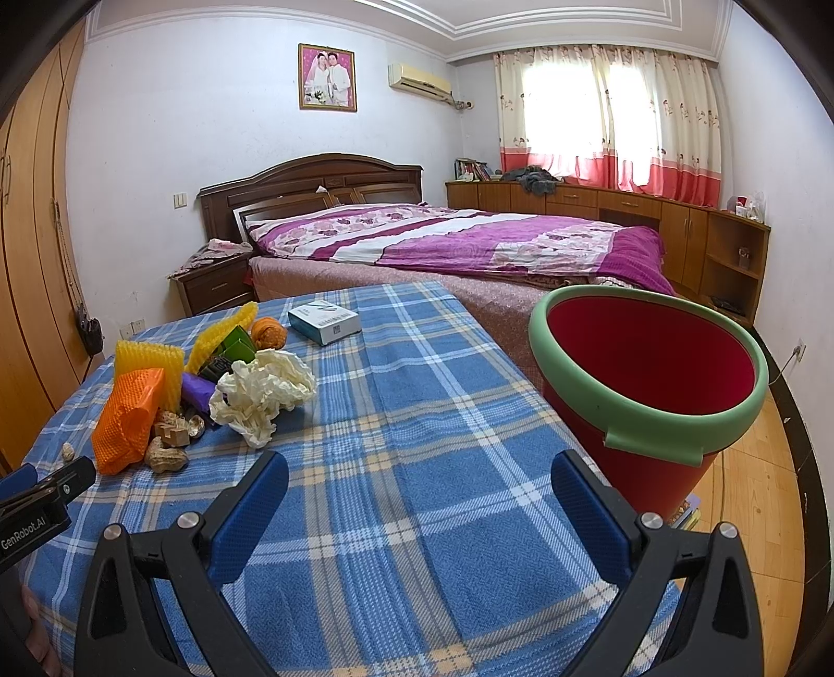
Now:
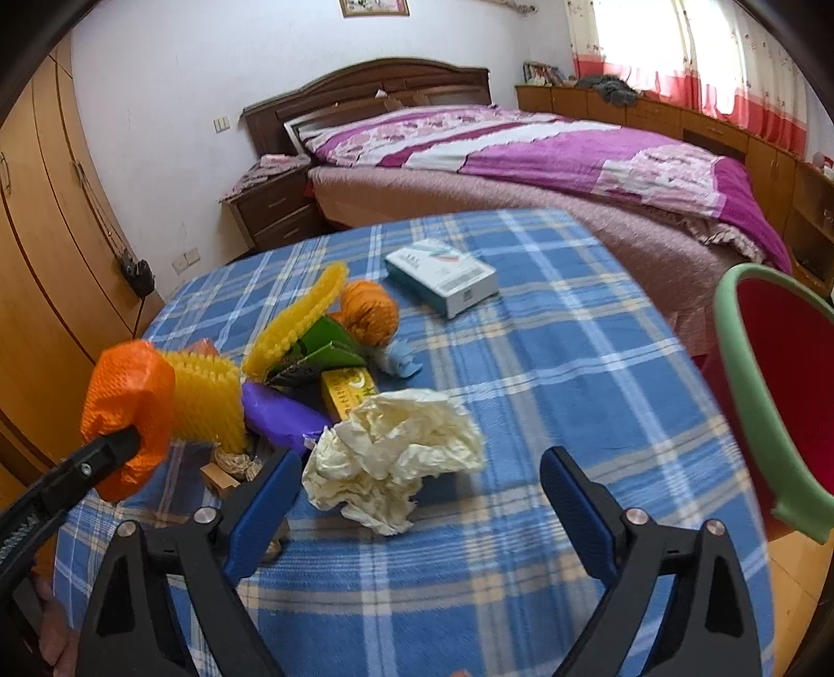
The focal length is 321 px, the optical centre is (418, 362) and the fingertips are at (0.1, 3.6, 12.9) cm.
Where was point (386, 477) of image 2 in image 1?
[257, 402]
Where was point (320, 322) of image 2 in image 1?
[235, 329]
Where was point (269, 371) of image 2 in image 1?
[201, 365]
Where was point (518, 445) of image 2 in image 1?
[349, 402]
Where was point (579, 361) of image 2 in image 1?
[405, 359]
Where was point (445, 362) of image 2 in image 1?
[314, 366]
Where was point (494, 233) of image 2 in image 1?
[374, 298]
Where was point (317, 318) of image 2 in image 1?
[234, 331]
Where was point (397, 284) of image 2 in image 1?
[295, 330]
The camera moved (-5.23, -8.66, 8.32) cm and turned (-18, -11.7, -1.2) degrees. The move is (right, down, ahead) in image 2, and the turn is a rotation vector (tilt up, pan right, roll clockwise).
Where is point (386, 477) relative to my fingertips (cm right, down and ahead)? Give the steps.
Same point in image 1: (257, 402)
Lens distortion: small
Without the rotation = (257, 402) rotated by (18, 11.7, 1.2) degrees = (332, 298)
Parallax in y = 298 - 477 = -179 px
Pixels from centre = 298 - 362 = -64 px
Depth = (focal length · move down - pixels from centre · move ahead) / parallax = (321 · (-8.66) - (-64) · 8.32) / (-179) = (-2779.86 - (-532.48)) / (-179) = -2247.38 / (-179) = 12.6 cm
Right of the camera ≈ -1.3 cm
Down from the camera ≈ 4.8 cm
From the fingertips = (right, down, depth) - fingertips = (-1.3, 4.8, 12.6) - (0.1, 3.6, 12.9) = (-1.4, 1.2, -0.3) cm
Between the fingers? yes
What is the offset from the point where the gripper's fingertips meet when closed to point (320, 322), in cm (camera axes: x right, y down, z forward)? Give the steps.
Same point in image 1: (235, 329)
Lens distortion: significant, but it mostly cancels in the depth
Without the rotation = (235, 329) rotated by (18, 11.7, 1.2) degrees = (305, 225)
Parallax in y = 225 - 322 = -97 px
Pixels from centre = 225 - 362 = -137 px
Depth = (focal length · move down - pixels from centre · move ahead) / parallax = (321 · (-8.66) - (-137) · 8.32) / (-97) = (-2779.86 - (-1139.84)) / (-97) = -1640.02 / (-97) = 16.9 cm
Right of the camera ≈ -5.4 cm
Down from the camera ≈ -2.2 cm
From the fingertips = (right, down, depth) - fingertips = (-5.4, -2.2, 16.9) - (0.1, 3.6, 12.9) = (-5.5, -5.8, 4.0) cm
Between the fingers? no
